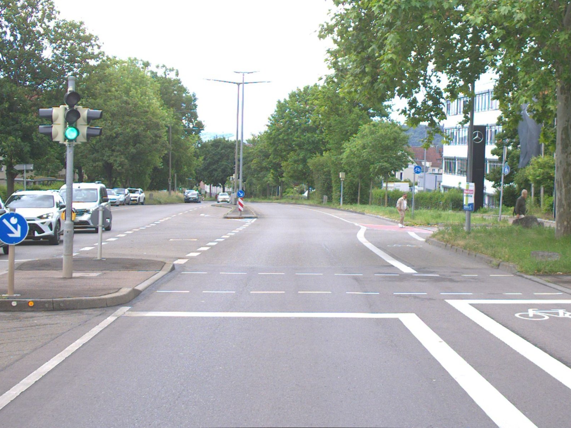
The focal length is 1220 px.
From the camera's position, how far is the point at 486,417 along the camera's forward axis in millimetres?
8301

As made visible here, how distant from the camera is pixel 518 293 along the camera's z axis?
17954mm

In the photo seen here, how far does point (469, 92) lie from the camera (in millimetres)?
35297

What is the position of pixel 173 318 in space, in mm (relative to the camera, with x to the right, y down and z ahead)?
(-1307, 1216, 14360)

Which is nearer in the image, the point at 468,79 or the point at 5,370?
the point at 5,370

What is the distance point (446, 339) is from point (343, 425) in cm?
478

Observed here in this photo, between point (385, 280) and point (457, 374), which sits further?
point (385, 280)

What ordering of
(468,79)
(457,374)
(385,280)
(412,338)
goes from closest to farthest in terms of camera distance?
(457,374) < (412,338) < (385,280) < (468,79)

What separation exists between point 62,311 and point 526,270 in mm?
10152

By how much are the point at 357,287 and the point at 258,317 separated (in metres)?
4.69

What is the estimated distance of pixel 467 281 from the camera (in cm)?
2046

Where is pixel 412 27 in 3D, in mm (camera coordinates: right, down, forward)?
(2513, -3692, 24291)

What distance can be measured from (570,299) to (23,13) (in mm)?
65184

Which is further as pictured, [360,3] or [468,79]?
[468,79]

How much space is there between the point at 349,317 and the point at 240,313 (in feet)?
4.51

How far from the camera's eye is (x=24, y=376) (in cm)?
998

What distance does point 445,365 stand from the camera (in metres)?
10.8

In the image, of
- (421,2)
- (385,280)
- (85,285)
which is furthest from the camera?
(421,2)

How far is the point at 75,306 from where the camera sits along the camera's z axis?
50.4 feet

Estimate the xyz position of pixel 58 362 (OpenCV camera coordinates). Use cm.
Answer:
(-198, 129, 1070)

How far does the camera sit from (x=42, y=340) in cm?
1222

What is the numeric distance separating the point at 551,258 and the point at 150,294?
8.71 m

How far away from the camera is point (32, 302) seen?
1528 cm
